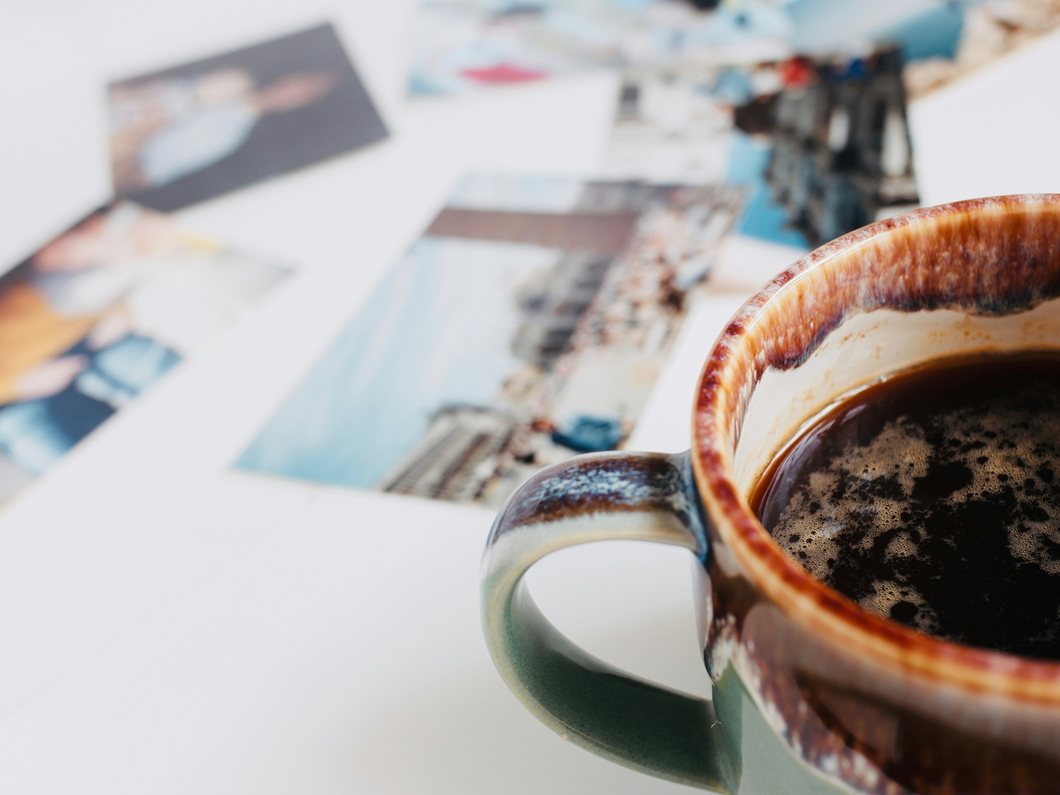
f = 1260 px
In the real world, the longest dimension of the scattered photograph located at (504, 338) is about 14.1 cm.
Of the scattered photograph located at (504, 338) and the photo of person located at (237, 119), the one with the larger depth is the photo of person.
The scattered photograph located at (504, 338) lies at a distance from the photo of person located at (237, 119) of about 15.1 cm.
